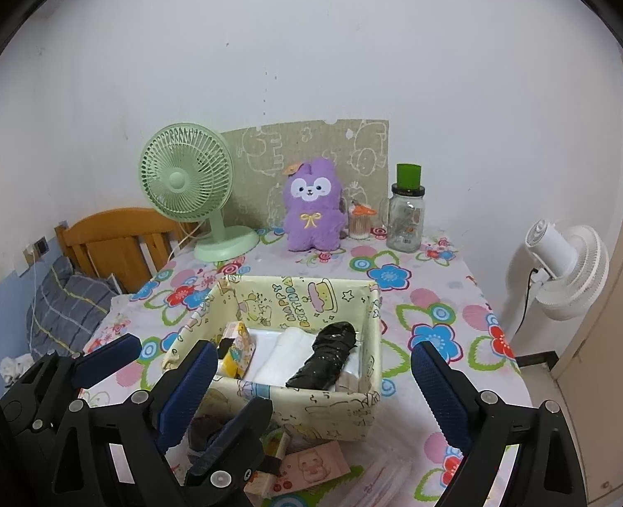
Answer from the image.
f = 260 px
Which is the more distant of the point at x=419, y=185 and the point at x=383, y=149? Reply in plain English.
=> Of the point at x=419, y=185 and the point at x=383, y=149, the more distant from the viewpoint is the point at x=383, y=149.
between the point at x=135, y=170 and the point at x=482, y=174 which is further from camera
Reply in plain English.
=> Between the point at x=135, y=170 and the point at x=482, y=174, the object deeper in the scene is the point at x=135, y=170.
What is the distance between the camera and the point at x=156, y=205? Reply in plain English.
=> The point at x=156, y=205 sits 0.487 m from the camera.
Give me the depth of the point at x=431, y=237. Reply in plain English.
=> The photo places the point at x=431, y=237 at a depth of 0.597 m.
